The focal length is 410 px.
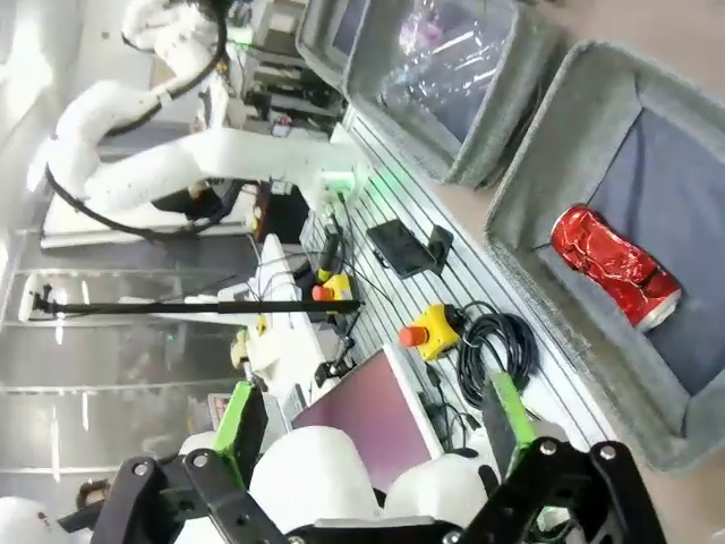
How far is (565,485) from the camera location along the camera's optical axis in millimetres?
86

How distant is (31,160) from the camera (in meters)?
2.938

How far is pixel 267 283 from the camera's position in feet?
3.881

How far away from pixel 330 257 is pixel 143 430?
2.299 m

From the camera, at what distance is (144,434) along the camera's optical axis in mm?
2460

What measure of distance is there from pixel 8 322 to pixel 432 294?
327.3 cm

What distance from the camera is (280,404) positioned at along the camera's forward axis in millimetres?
1187

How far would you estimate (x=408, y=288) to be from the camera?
0.847 metres

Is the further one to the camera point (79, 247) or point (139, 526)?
point (79, 247)

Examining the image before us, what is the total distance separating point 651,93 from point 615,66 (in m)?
0.041

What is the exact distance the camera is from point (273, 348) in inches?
46.68

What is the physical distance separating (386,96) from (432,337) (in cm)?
40.1

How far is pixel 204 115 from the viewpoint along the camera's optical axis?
240.9 centimetres

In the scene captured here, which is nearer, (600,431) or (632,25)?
(632,25)

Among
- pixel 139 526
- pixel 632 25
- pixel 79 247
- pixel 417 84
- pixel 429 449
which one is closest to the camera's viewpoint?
pixel 139 526

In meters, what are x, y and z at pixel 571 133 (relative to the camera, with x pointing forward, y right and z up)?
(0.333, 0.194, 0.137)

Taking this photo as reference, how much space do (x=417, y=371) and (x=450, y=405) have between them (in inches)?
4.40

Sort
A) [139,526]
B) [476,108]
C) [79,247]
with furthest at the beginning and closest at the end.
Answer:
[79,247]
[476,108]
[139,526]

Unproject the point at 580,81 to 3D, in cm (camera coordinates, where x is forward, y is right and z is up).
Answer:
(29.1, 18.6, 17.1)

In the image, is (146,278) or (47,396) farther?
(146,278)

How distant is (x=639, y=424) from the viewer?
0.827ft

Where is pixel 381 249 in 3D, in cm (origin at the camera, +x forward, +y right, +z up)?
(71.7, 3.1, 5.3)

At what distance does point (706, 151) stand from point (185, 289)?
11.967ft
